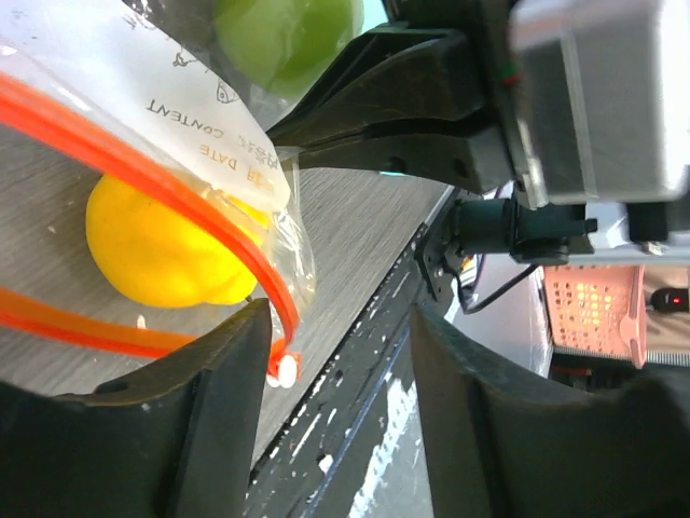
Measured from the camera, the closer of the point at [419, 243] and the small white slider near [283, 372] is the small white slider near [283, 372].
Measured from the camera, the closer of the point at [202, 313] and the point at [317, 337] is the point at [202, 313].
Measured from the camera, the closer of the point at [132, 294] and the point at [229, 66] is the point at [132, 294].
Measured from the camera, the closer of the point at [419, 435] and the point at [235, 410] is the point at [235, 410].
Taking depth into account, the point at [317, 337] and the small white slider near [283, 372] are 95 mm apart.
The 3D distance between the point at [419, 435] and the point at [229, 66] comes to 368 mm.
